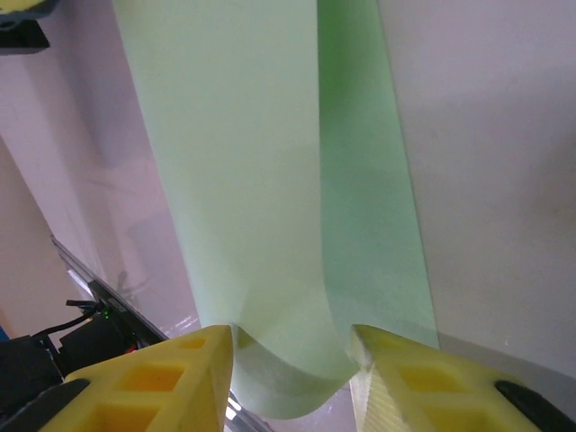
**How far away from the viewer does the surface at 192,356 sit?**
7.3 cm

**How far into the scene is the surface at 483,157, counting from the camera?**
6.3 cm

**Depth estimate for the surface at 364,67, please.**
6.9 cm

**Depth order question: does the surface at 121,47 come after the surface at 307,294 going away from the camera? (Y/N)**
Y

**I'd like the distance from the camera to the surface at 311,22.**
7.1 cm

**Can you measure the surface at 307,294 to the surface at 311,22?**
7.0 cm

